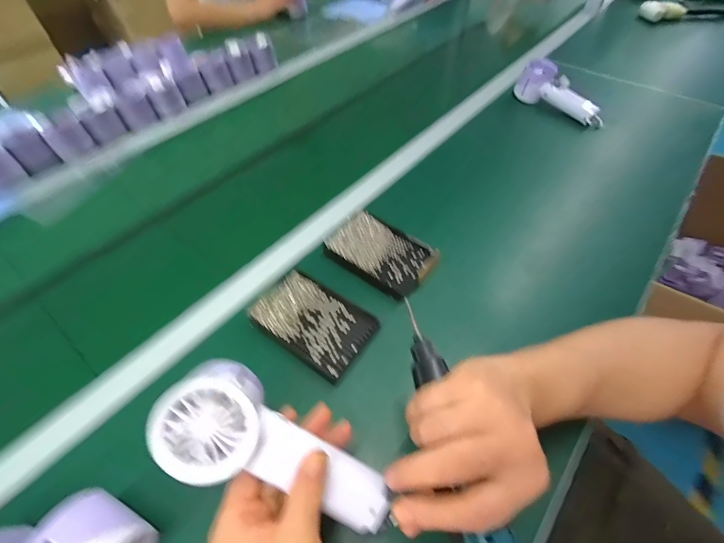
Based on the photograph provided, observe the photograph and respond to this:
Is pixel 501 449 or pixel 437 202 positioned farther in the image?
pixel 437 202

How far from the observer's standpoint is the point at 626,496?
16.61 inches

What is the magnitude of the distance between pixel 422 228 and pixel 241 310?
1.954ft

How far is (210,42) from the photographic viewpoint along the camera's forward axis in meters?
1.310

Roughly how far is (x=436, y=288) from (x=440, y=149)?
0.381 meters

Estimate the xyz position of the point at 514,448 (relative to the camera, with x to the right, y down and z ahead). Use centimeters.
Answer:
(9.6, 11.2, 22.0)

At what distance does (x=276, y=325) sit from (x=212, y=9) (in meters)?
1.260

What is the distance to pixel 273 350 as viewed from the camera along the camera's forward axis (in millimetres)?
403

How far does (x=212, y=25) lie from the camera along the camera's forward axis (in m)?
1.228

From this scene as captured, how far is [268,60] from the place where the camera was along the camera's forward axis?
84.8 centimetres

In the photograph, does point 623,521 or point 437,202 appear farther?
point 437,202

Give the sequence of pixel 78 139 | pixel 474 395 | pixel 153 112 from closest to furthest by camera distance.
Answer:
pixel 474 395 → pixel 78 139 → pixel 153 112

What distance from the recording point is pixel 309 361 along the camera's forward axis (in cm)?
39.3

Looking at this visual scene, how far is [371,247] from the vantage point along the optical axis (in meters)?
0.486

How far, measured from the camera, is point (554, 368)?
11.61 inches

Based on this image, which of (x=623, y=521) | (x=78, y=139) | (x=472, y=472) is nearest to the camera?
(x=472, y=472)

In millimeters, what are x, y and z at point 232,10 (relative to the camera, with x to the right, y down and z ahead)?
(-436, -877, 1172)

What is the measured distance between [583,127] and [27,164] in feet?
3.445

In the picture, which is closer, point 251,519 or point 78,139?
point 251,519

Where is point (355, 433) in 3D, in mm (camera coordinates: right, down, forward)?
(-6, 161, 346)

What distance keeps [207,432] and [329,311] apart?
22.1 cm

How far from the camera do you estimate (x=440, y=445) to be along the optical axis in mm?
223

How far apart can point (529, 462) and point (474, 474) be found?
40 mm
